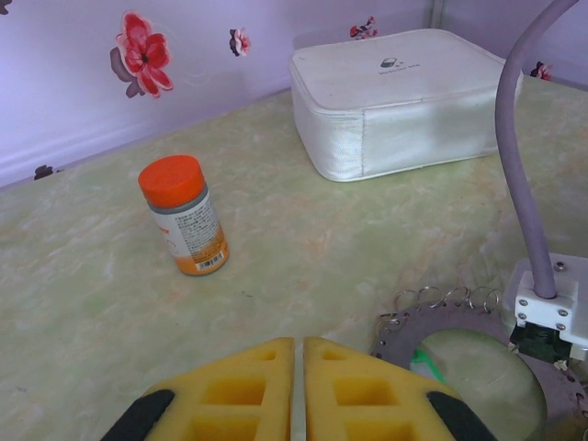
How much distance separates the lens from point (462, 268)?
0.328 metres

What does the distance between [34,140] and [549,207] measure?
67.3cm

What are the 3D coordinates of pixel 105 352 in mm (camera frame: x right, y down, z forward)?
(-159, 111, 301)

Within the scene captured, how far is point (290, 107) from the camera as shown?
61.2cm

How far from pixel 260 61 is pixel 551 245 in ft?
1.721

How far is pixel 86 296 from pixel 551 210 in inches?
18.76

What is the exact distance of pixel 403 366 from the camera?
26.2 centimetres

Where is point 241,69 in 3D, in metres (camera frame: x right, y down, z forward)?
(-0.092, -0.263, 0.626)

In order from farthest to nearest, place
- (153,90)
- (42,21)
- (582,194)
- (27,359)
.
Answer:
(153,90) → (42,21) → (582,194) → (27,359)

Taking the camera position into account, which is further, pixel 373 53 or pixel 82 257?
pixel 373 53

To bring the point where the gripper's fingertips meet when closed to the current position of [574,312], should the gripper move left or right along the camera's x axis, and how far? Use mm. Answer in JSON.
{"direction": "right", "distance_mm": 126}

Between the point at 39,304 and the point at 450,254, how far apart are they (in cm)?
39.8

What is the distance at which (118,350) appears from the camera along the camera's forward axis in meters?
0.301

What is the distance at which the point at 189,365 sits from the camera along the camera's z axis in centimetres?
28.6

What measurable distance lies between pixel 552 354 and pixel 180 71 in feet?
1.943

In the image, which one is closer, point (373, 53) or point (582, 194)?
point (582, 194)

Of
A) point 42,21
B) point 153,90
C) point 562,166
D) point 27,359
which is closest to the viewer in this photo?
point 27,359

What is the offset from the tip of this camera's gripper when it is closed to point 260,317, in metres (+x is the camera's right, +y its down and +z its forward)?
(-0.030, 0.054, 0.217)

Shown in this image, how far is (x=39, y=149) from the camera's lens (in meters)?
0.532

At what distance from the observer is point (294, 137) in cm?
53.6

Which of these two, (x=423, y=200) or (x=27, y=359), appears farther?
(x=423, y=200)

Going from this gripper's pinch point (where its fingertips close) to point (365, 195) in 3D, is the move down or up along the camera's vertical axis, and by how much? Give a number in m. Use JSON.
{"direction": "up", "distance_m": 0.059}

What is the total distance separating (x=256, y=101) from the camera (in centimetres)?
67.5

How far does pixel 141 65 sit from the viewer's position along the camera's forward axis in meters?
0.543

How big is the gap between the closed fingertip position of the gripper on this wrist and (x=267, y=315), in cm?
22.5

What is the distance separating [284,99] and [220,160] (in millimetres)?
201

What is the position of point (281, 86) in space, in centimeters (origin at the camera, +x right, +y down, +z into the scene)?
(-2.4, -25.3, 68.5)
